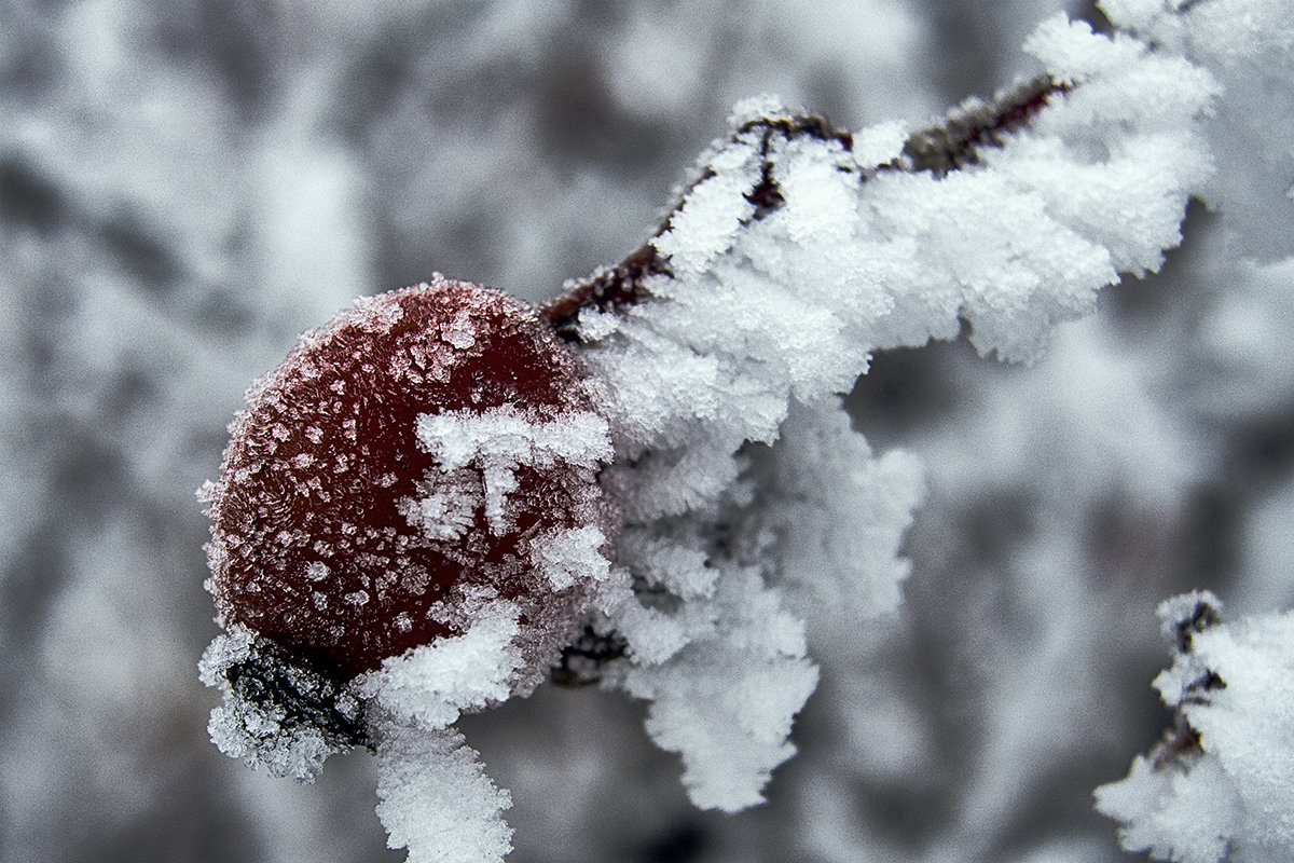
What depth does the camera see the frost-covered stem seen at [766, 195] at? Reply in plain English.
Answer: The distance between the lens and the frost-covered stem seen at [766, 195] is 4.0 cm.
